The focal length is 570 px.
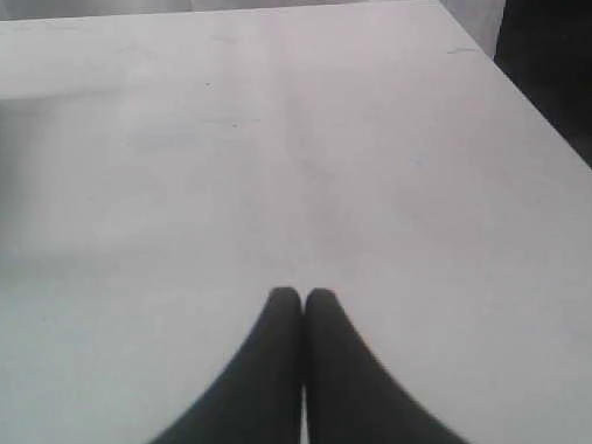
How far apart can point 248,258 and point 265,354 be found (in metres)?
0.254

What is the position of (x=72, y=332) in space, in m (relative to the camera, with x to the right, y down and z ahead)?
(-0.114, 0.056, 0.303)

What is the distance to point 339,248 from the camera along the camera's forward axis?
0.349 metres

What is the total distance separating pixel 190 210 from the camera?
14.77 inches

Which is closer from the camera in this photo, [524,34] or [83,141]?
[83,141]

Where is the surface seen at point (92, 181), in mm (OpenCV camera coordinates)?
(-140, -28, 399)

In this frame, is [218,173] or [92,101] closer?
[218,173]

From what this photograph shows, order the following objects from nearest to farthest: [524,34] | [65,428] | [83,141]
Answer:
[65,428] → [83,141] → [524,34]

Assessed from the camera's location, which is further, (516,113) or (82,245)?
(516,113)

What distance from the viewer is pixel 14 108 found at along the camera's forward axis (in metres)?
0.472

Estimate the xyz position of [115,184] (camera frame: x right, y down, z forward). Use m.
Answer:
(-0.125, -0.026, 0.396)

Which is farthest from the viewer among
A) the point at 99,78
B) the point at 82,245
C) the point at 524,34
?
the point at 524,34

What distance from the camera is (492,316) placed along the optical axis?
31.0cm

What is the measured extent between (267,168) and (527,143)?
19.9 centimetres

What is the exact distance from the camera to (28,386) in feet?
0.913

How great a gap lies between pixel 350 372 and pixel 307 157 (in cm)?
34.5

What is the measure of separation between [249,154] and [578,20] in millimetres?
2107

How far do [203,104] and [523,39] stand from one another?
1822mm

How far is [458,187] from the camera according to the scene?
1.296 feet

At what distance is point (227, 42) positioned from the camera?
0.574 metres

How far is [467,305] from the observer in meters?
0.315

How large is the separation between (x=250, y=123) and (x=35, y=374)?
24.6 cm

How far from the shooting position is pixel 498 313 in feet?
1.021
